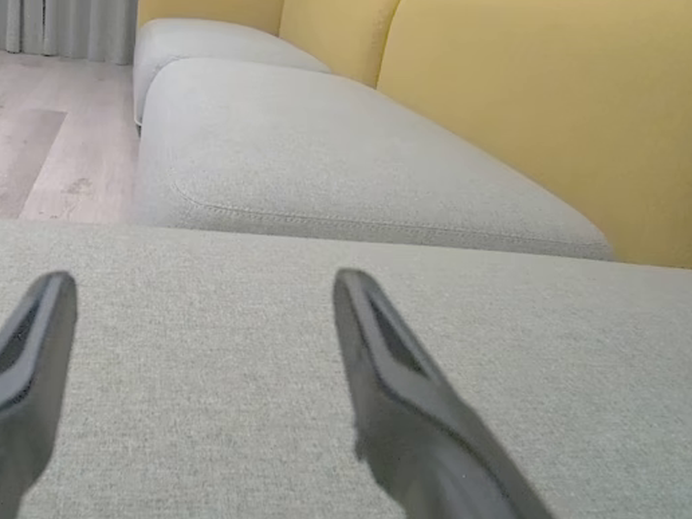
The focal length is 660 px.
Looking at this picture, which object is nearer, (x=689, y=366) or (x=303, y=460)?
(x=303, y=460)

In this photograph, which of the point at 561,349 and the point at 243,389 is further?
the point at 561,349

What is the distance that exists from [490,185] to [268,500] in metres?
0.673

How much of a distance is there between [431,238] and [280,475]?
0.512 meters

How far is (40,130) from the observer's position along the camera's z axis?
194.7cm

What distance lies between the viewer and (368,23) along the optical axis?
1840 mm

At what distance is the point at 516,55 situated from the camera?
1195 millimetres

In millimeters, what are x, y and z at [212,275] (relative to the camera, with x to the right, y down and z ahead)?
(-84, 10, 407)

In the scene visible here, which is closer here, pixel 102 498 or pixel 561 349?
pixel 102 498

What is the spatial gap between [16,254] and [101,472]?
206mm

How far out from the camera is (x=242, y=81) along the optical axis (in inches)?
48.75

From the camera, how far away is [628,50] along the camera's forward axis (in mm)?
954

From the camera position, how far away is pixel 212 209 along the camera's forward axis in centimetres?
68.0

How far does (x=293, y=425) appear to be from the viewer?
290 millimetres

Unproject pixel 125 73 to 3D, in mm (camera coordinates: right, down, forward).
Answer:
(-1109, -955, 3159)

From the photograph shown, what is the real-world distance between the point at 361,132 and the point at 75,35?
2.987m

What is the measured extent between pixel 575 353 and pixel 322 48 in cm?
192.4

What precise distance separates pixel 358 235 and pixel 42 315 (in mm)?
644

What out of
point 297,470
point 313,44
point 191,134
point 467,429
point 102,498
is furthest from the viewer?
point 313,44

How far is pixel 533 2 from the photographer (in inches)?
46.26

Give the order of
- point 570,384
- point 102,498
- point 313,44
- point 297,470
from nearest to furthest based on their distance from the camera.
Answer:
point 102,498, point 297,470, point 570,384, point 313,44

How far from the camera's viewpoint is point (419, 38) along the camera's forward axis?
1556 mm

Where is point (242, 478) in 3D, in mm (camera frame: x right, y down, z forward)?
(-41, 86, 256)
